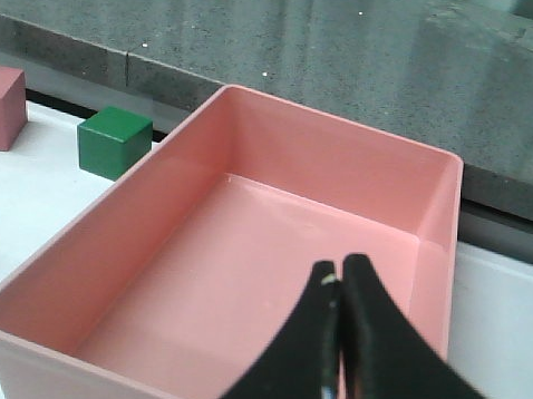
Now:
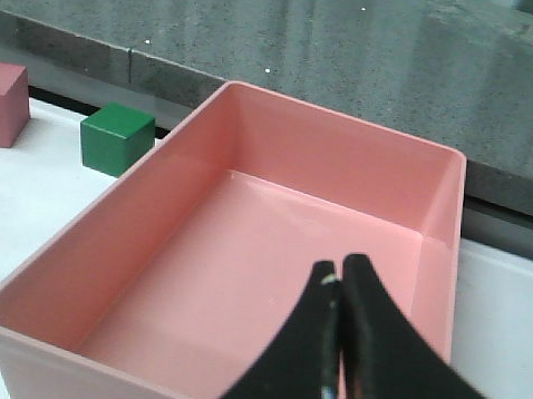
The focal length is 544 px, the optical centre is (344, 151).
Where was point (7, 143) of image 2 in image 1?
[4, 146]
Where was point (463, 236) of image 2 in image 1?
[459, 239]
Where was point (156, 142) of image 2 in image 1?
[153, 145]
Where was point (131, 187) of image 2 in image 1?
[127, 191]
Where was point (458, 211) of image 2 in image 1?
[455, 214]
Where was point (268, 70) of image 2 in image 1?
[265, 74]
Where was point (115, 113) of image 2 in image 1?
[112, 116]
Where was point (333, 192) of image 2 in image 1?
[331, 195]
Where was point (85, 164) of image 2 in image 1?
[82, 167]
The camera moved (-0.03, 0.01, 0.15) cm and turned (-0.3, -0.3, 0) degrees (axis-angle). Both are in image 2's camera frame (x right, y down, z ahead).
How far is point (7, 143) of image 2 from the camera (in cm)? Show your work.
Same point in image 1: (4, 146)
Lens distortion: small
With the camera's turn undone = (4, 146) rotated by (0.3, 0.3, 0) degrees = (8, 143)
Shift in x = 8 − 7 = 1 px, too small to triangulate
Depth ≈ 52.8 cm
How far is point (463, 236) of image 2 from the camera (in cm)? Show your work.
Same point in image 1: (459, 239)
Lens distortion: small
With the camera's turn undone = (459, 239) rotated by (0.3, 0.3, 0) degrees = (462, 236)
Shift in x = 462 − 463 = -1 px, too small to triangulate
Depth ≈ 56.5 cm
